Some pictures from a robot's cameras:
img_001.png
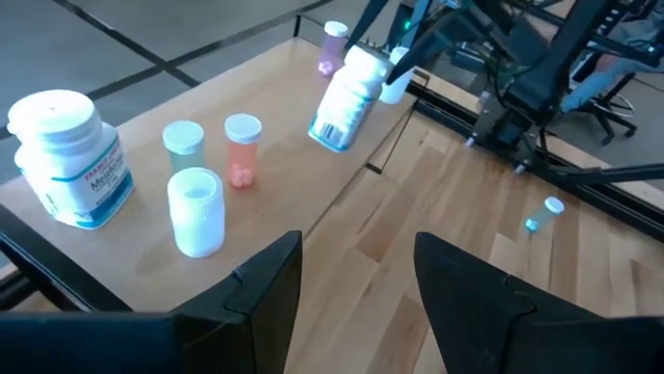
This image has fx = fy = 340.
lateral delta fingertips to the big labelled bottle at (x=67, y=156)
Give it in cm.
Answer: 16.2 to the left
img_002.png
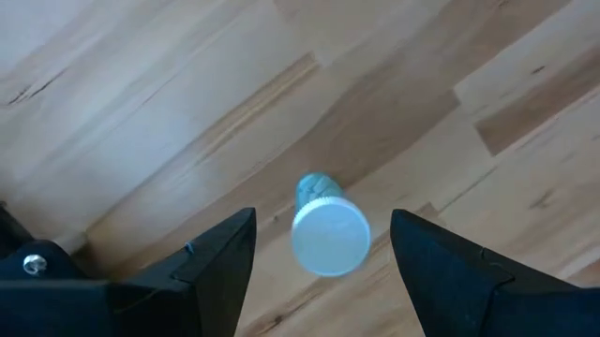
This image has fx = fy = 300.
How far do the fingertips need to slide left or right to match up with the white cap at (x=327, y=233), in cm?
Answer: 0.2 to the left
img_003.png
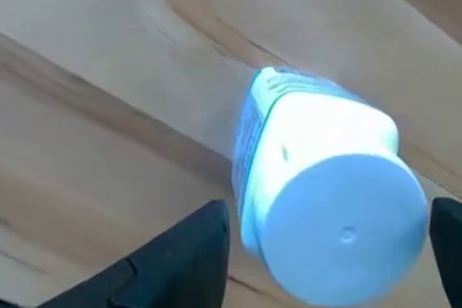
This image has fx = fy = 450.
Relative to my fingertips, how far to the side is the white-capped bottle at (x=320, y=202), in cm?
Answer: 0.5 to the left
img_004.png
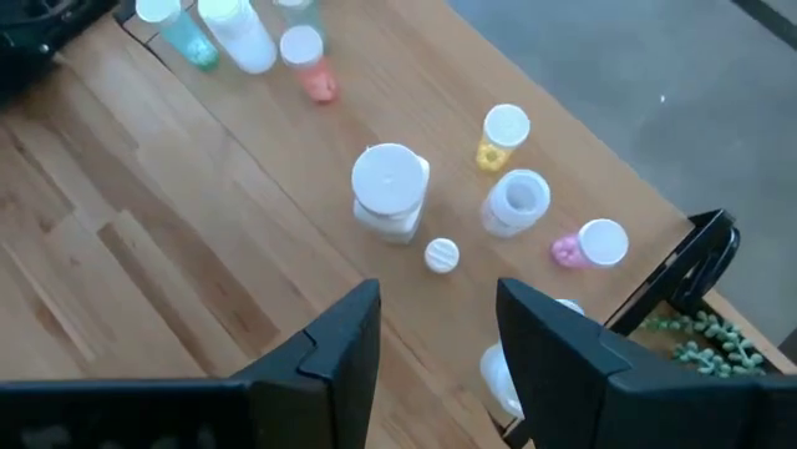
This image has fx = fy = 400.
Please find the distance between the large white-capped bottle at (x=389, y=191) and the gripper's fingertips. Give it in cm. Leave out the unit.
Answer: 11.2
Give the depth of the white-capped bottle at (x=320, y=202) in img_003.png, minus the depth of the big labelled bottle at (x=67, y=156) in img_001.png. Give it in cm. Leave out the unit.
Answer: -9.8
